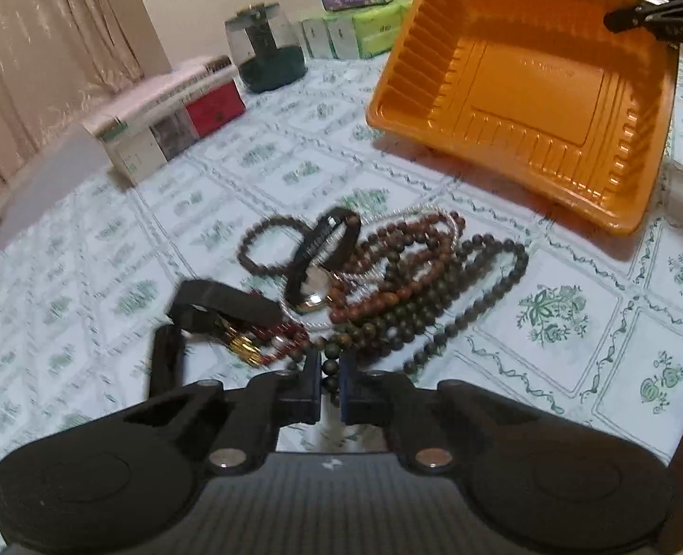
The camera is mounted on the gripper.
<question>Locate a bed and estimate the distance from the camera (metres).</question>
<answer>No bed in this image.</answer>
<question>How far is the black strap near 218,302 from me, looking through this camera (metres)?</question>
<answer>0.202</answer>
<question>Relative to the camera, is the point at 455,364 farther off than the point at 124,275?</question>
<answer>No.</answer>
